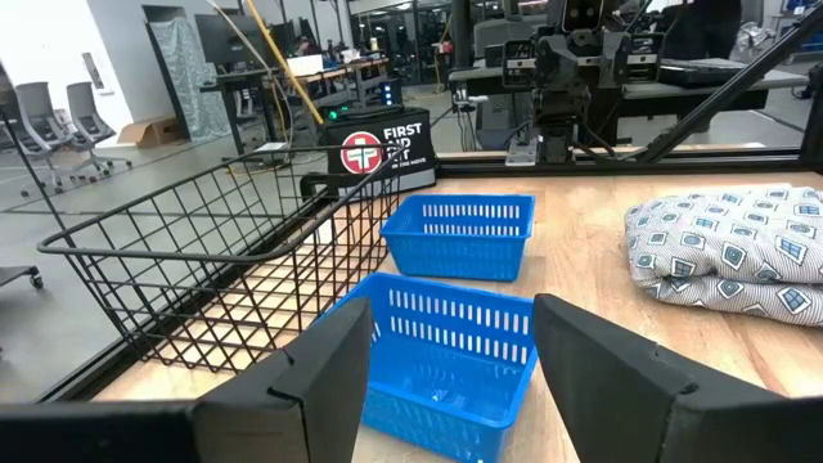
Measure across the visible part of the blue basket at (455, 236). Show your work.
Actual size: about 13.8 cm
Opposite edges: (385, 236), (526, 238)
Size in pixels = sqrt((526 - 385)^2 + (238 - 236)^2) = 141 px
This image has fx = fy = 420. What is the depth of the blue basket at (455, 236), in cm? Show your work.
Distance from the camera = focal length * actual size / size in pixels = 420 * 13.8 / 141 = 41.1 cm
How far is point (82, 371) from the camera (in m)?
0.339
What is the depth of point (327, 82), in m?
3.685
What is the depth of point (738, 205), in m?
0.369
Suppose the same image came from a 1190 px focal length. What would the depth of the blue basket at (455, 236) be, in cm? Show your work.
Distance from the camera = focal length * actual size / size in pixels = 1190 * 13.8 / 141 = 116.5 cm
